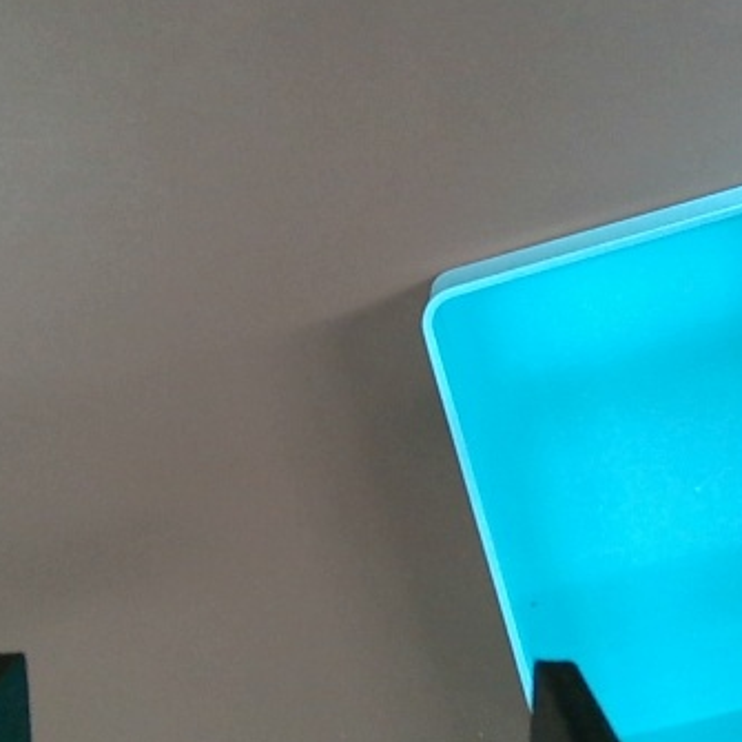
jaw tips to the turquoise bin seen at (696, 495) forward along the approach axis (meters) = 0.299
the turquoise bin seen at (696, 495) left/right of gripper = right
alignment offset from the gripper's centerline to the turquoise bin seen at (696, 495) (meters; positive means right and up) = [0.207, -0.046]
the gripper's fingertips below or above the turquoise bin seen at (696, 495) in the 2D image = below
